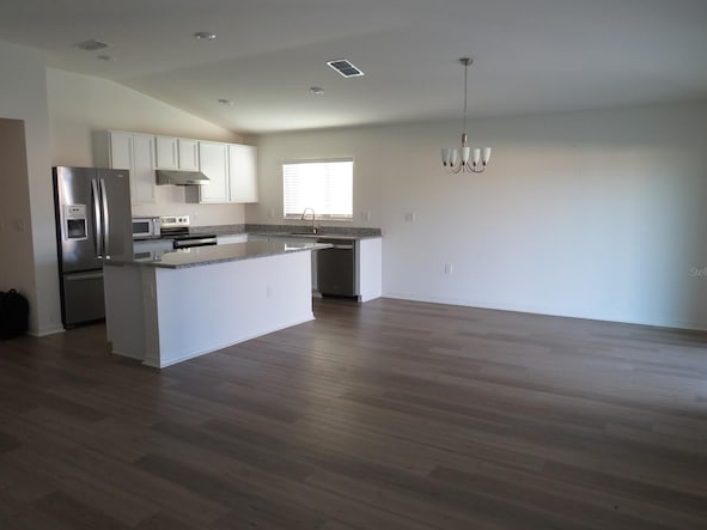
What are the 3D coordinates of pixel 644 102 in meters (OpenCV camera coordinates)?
(3.19, -1.78, 5.64)

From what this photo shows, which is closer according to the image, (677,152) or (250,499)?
(250,499)

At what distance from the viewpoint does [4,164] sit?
5.45 meters

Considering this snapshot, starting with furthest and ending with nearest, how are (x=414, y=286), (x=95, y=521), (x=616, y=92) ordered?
(x=414, y=286), (x=616, y=92), (x=95, y=521)

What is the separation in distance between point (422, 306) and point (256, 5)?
14.4 feet

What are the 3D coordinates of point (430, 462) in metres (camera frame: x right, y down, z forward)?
(0.43, 1.11, 2.87)

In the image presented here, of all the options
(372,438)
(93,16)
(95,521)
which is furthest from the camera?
(93,16)

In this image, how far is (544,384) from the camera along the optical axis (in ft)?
13.3

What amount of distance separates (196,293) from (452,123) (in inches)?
166

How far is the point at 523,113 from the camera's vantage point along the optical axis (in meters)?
6.38

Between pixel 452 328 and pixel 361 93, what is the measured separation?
116 inches

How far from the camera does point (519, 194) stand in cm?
659

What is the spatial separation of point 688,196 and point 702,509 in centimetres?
424

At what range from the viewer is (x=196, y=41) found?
15.7ft

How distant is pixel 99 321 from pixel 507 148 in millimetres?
5484

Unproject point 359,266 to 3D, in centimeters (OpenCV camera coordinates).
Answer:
(9, 2, 728)

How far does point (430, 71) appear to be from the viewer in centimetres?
517

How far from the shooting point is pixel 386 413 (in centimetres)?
352

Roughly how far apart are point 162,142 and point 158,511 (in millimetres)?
5593

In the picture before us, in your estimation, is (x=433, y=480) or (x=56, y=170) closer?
(x=433, y=480)

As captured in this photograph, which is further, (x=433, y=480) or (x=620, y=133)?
(x=620, y=133)

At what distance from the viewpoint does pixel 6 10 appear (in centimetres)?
411

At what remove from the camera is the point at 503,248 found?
6.76m
